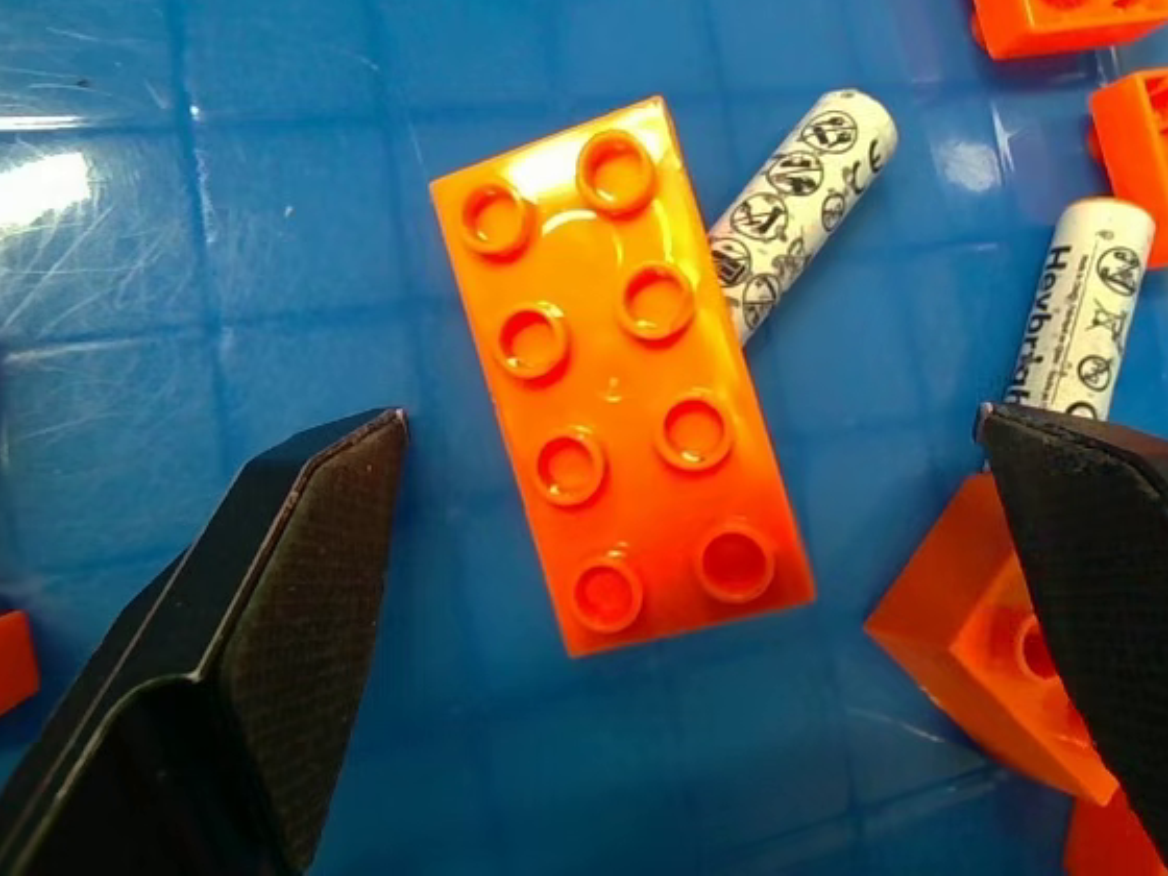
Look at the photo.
Q1. Tell me if the flat orange block located at (622, 378) would slide into a 4 cm opening without touching the sides. Return a boolean.
A1. true

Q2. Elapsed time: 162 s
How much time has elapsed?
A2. 162 seconds

Q3. The length of the flat orange block located at (622, 378) is what in centimeters?
A3. about 6.1 cm

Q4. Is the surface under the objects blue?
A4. Yes, the surface is blue.

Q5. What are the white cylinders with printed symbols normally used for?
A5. They look like batteries, which are used to power small electronic devices.

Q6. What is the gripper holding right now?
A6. The gripper isn't holding anything; its jaws are open.

